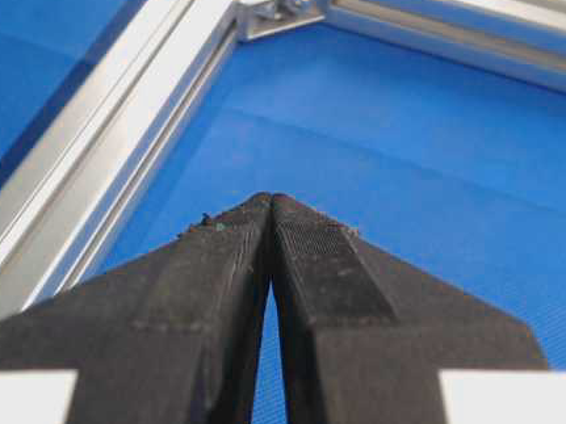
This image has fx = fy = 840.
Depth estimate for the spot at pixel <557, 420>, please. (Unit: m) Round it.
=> The depth is 0.06 m.
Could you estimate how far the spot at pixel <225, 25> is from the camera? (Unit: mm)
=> That's 318 mm.
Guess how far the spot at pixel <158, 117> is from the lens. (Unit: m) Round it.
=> About 0.28 m from the camera.
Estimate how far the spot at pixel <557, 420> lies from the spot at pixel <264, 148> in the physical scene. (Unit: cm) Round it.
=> My estimate is 24 cm.
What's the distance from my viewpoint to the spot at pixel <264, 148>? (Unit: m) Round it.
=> 0.30 m from the camera.
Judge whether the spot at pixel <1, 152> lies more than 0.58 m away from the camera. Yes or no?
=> no
